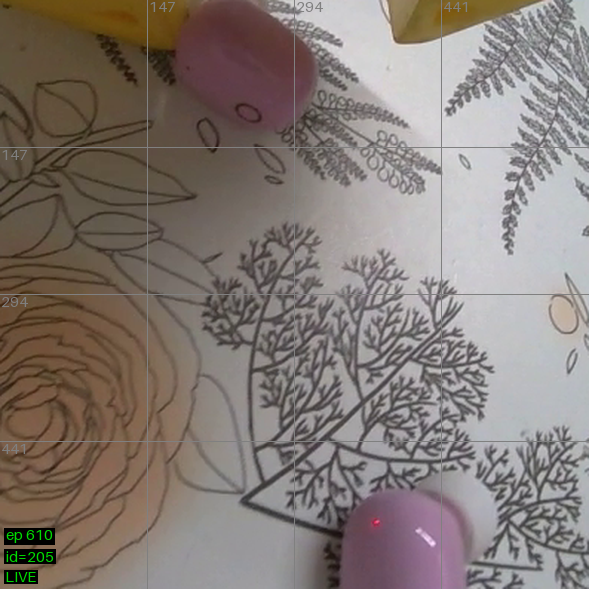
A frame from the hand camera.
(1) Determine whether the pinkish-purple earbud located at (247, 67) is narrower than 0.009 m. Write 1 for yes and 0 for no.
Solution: 0
